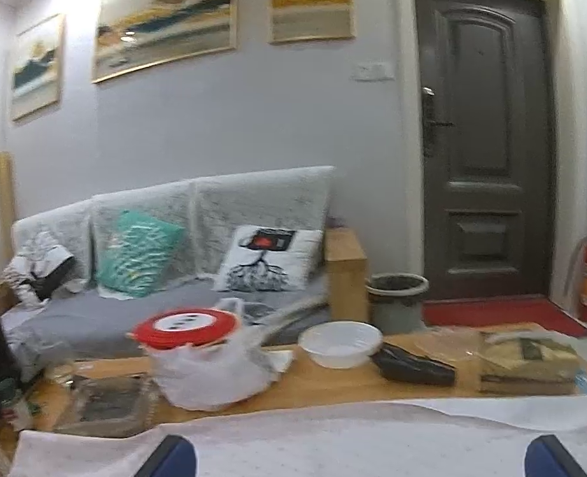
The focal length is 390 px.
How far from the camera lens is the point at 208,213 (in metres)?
1.795

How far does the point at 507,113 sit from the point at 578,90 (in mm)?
466

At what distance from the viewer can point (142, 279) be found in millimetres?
1666

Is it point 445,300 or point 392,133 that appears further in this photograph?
point 445,300

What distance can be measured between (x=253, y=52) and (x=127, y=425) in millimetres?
1780

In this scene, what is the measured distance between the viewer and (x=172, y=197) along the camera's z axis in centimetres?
180.7

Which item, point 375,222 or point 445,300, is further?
point 445,300

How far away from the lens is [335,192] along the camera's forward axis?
1.881 meters

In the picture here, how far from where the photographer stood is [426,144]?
6.607ft

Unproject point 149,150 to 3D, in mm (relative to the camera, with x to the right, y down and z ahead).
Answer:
(-744, -476, 1896)

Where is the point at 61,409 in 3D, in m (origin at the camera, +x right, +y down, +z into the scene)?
(-0.437, 0.272, 0.569)

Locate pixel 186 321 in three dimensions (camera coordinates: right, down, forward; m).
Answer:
(-0.176, 0.127, 0.611)

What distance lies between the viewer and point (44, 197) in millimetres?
1958

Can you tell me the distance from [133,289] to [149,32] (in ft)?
4.356

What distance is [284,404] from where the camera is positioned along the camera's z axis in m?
0.538

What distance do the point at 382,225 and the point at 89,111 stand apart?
171.3cm

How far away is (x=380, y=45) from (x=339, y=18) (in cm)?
24.7

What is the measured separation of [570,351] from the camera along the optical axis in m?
0.449

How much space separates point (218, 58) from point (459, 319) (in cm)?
184.5

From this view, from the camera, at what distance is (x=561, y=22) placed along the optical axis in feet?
5.464
